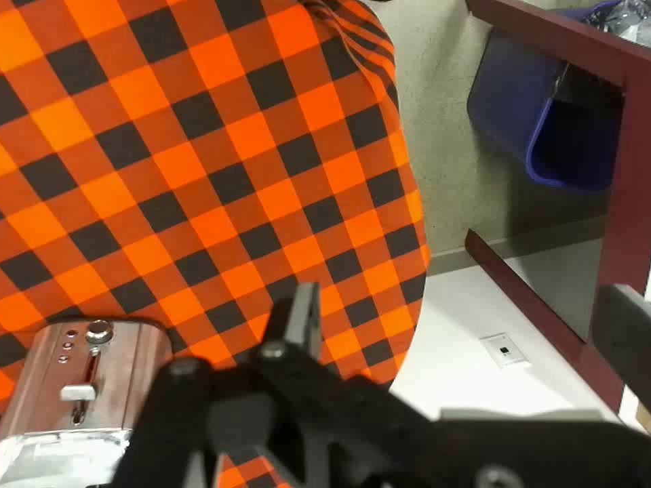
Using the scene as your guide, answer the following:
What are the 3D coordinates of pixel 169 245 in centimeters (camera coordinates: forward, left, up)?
(57.3, 17.4, -0.1)

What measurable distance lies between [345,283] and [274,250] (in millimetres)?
104

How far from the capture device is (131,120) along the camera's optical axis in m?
0.51

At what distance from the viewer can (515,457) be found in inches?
3.28

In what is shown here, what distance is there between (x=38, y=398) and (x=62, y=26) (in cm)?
34.3

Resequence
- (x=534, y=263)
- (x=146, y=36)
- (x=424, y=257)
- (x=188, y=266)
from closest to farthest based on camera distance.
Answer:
(x=146, y=36) → (x=188, y=266) → (x=424, y=257) → (x=534, y=263)

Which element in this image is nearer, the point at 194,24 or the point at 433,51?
the point at 194,24

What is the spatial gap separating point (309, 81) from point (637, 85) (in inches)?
20.31

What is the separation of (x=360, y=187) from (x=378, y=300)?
0.543ft

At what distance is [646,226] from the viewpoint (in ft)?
2.41

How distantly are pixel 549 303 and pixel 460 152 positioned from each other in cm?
46.9

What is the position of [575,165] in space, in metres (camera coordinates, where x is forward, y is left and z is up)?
(1.137, -0.590, 0.185)

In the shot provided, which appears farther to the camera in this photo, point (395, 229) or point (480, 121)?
point (480, 121)

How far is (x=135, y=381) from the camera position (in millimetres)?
522

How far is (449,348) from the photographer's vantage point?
1148mm

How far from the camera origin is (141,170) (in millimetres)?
530

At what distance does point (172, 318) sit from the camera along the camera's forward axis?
61.7 centimetres

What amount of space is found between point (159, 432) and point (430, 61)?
1.27m

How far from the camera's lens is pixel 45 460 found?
0.45 m

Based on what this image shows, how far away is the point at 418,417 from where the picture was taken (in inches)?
3.45

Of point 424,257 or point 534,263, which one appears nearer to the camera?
point 424,257

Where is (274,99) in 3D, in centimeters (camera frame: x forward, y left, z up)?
(51.8, 5.1, 14.8)

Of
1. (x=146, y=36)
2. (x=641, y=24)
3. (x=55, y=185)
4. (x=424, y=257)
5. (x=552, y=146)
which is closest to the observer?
(x=146, y=36)
